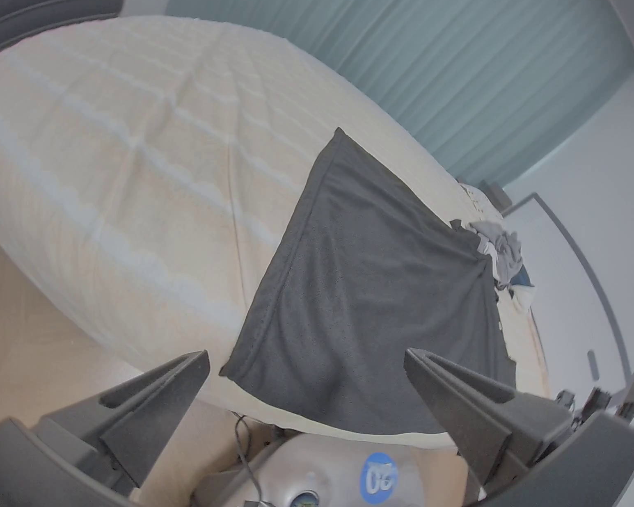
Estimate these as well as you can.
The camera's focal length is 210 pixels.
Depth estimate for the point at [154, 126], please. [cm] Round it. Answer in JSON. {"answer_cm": 15}
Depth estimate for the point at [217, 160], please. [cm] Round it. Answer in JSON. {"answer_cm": 18}
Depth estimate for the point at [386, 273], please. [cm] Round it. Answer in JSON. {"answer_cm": 23}
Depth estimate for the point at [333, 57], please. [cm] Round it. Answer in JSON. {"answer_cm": 112}
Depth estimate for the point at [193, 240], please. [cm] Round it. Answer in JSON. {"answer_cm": 13}
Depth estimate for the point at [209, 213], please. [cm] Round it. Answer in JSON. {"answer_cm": 15}
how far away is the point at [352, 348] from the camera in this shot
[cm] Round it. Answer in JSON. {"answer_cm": 16}
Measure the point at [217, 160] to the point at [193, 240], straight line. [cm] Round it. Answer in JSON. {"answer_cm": 9}
